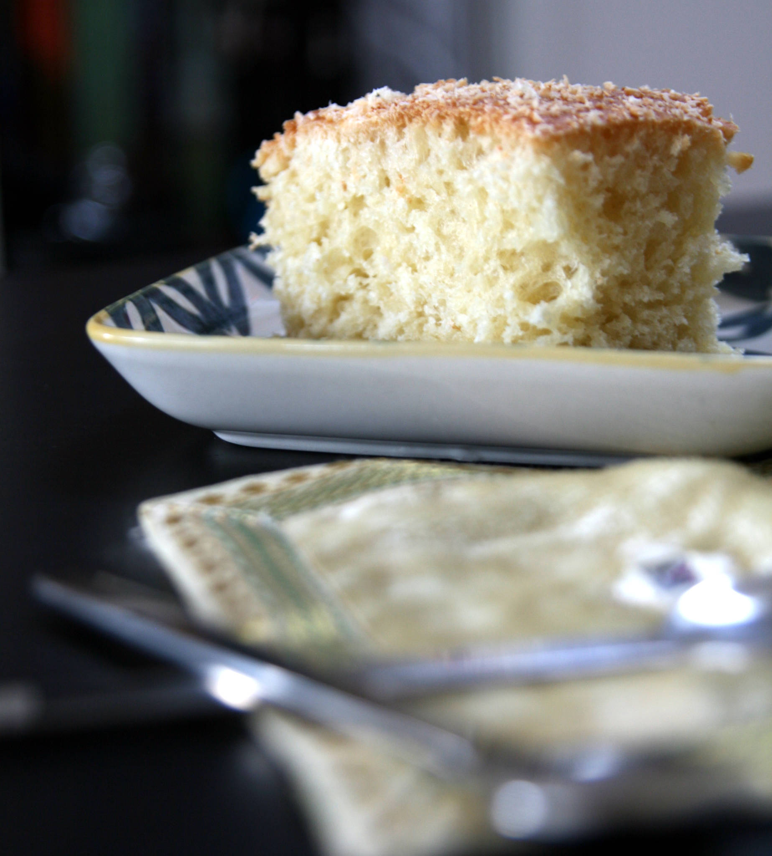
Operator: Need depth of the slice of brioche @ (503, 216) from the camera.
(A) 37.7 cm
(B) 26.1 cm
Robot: (B)
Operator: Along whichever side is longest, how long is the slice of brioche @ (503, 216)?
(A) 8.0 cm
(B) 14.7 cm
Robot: (A)
